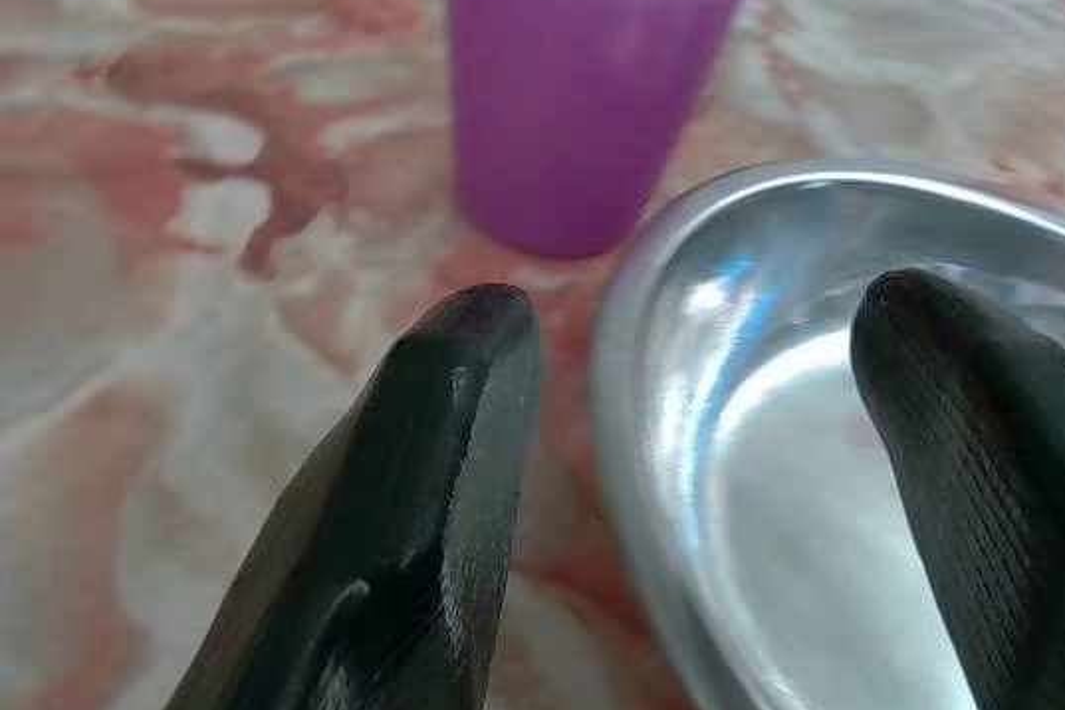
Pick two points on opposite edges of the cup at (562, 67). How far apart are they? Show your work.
Real size ≈ 5.6 cm
Opposite edges: (449, 67), (709, 67)
Size in pixels = 709 - 449 = 260 px
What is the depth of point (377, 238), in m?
0.199
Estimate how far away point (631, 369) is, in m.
0.129
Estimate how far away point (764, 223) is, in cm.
18.1
